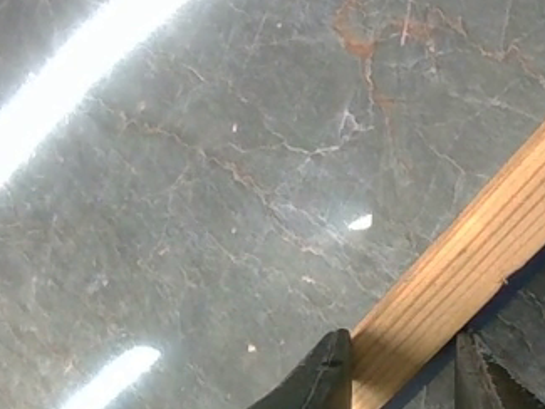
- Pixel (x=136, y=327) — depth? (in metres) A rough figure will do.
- 0.24 m
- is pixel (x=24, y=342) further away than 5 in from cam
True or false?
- True
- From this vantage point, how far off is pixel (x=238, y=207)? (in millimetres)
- 213 mm
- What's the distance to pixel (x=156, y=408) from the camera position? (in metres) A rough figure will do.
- 0.23 m
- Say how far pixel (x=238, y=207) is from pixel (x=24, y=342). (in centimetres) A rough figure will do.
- 11 cm
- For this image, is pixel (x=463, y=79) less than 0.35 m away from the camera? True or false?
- True
